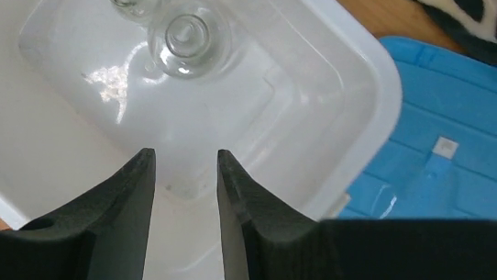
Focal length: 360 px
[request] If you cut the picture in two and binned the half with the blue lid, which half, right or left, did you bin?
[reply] Right
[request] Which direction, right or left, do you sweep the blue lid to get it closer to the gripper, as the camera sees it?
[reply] Left
